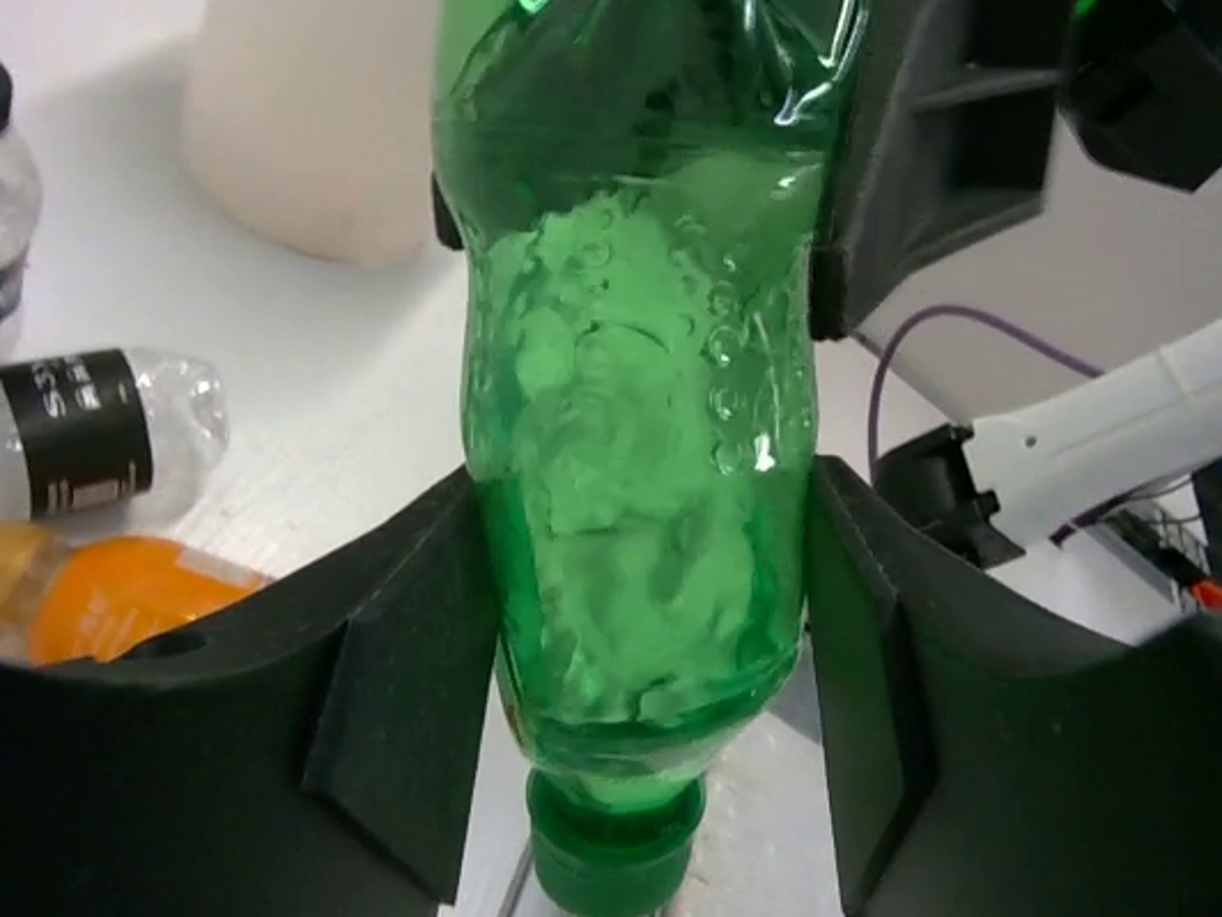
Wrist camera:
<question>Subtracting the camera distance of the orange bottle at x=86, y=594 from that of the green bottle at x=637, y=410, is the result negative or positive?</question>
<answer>negative</answer>
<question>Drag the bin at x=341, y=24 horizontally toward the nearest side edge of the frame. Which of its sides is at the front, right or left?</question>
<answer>left</answer>
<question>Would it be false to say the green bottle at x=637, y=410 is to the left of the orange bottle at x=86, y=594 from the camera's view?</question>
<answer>yes</answer>
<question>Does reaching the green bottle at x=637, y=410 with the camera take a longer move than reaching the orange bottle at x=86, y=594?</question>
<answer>no</answer>
